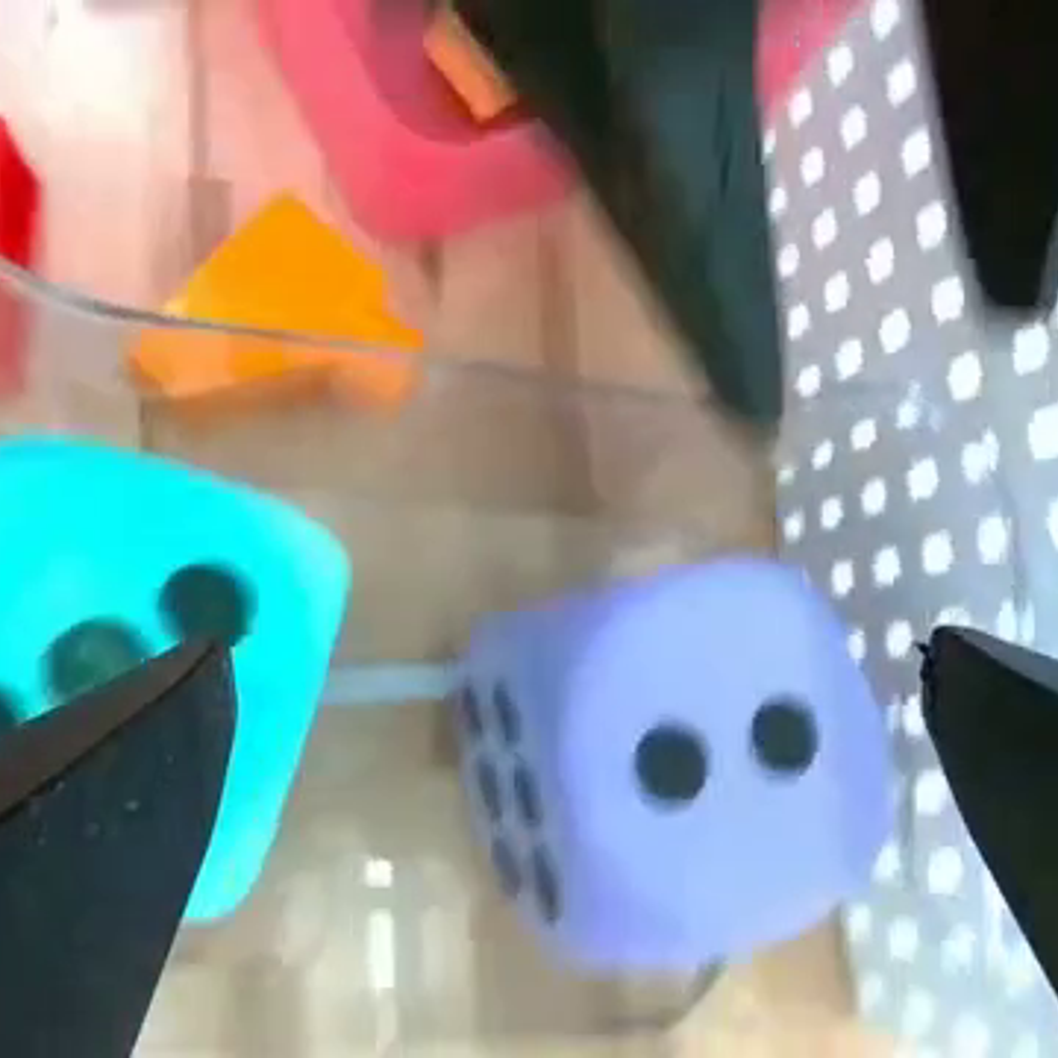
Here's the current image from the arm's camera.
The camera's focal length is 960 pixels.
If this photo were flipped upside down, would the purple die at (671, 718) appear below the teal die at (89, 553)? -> no
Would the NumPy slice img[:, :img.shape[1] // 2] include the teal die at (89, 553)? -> yes
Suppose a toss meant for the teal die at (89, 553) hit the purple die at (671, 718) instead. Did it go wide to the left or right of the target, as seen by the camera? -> right
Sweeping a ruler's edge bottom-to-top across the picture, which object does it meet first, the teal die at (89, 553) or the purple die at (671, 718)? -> the purple die
